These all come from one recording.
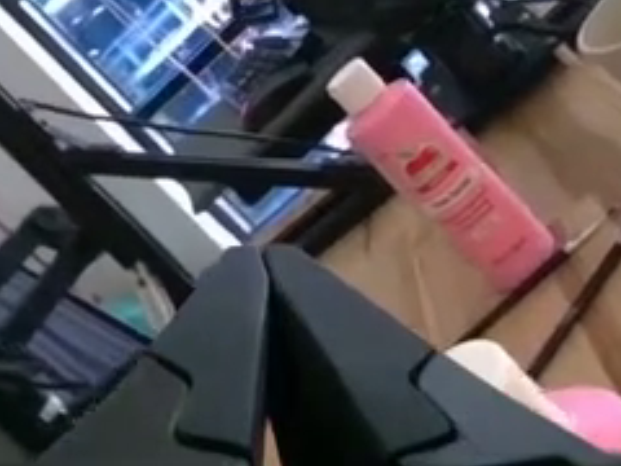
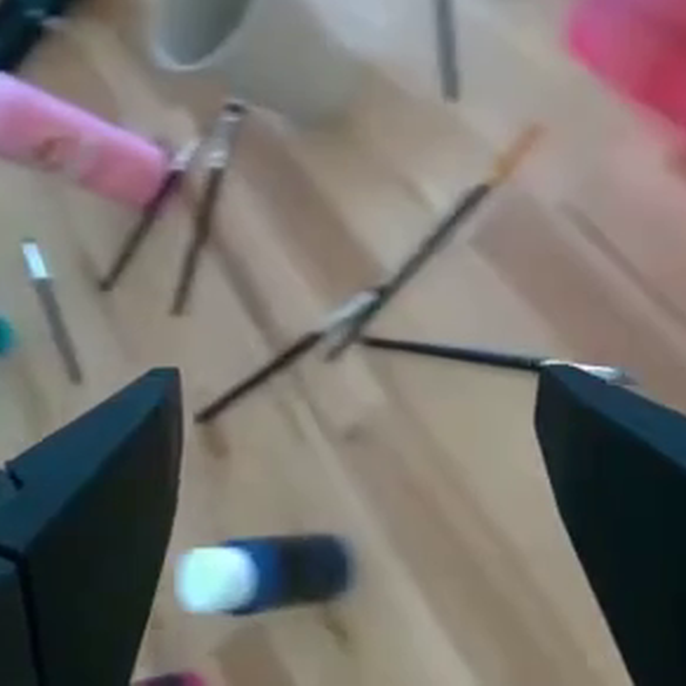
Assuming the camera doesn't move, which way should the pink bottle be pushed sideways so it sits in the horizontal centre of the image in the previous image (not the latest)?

left

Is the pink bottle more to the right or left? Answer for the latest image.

left

